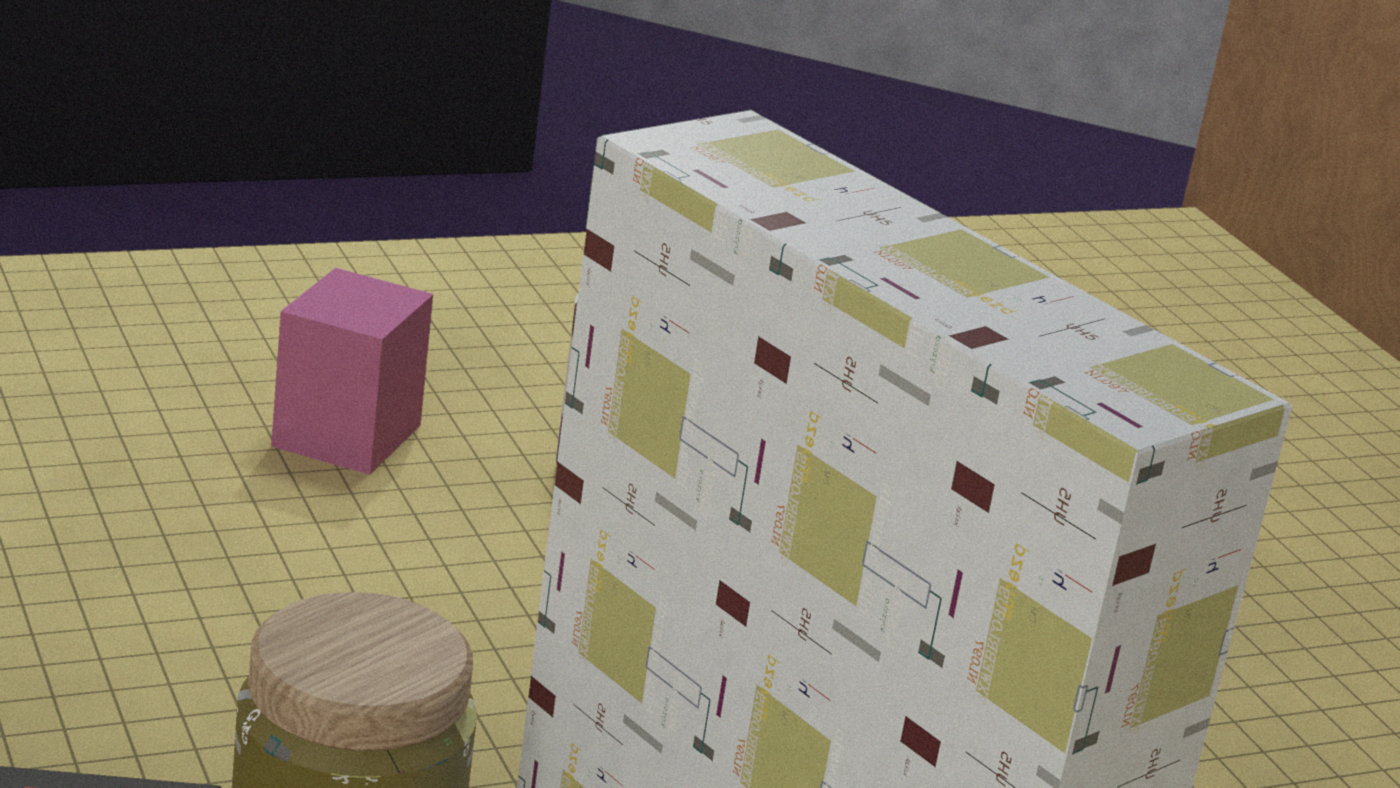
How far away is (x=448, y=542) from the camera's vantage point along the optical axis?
1043mm

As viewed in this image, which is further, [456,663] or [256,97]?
[256,97]

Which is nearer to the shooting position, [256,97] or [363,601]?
[363,601]

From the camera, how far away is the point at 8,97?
11.145ft

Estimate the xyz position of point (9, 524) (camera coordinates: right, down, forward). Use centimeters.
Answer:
(-26.5, 5.0, 101.1)

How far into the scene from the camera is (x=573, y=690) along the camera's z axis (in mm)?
745

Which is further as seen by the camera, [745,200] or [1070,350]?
[745,200]

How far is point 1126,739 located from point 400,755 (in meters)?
0.211

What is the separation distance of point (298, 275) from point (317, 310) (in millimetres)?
179

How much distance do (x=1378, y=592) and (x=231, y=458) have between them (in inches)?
18.94

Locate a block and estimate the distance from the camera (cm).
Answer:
[351,370], 106.6 cm

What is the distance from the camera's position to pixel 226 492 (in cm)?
105.5

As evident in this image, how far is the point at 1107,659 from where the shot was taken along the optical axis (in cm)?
59.2

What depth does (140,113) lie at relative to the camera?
3.477 m

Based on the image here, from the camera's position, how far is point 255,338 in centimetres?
118.0

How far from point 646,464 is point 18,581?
0.369 metres

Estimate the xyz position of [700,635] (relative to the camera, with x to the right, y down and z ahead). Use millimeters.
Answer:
(0, 64, 695)

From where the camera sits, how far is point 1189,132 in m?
4.208
